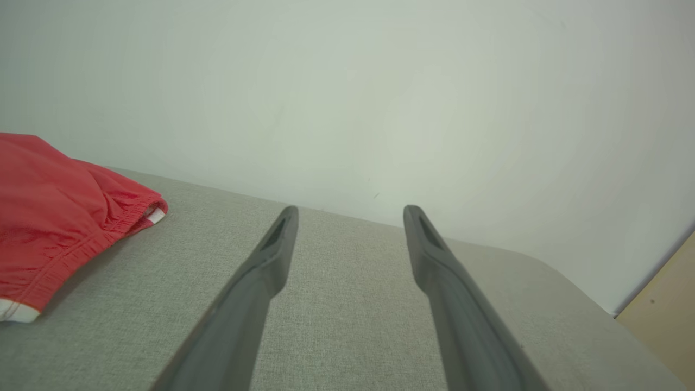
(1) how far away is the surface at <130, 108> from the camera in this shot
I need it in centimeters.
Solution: 50.5 centimeters.
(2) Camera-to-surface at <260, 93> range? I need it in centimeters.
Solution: 53.4 centimeters.
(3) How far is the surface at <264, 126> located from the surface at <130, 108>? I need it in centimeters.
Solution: 26.0 centimeters.
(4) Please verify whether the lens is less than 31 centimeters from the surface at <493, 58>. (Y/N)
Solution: N.
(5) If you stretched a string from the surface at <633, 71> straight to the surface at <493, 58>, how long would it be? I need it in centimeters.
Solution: 41.6 centimeters.
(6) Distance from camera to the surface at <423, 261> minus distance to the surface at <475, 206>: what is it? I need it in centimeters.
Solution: -65.3 centimeters.
